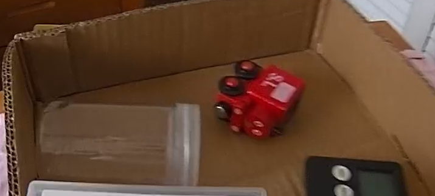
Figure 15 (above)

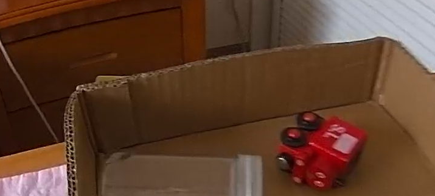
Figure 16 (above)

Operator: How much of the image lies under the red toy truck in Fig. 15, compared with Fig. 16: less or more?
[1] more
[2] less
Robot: [1]
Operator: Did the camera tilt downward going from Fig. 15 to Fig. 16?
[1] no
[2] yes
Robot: [1]
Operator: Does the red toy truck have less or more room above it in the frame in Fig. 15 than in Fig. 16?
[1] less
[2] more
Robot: [1]
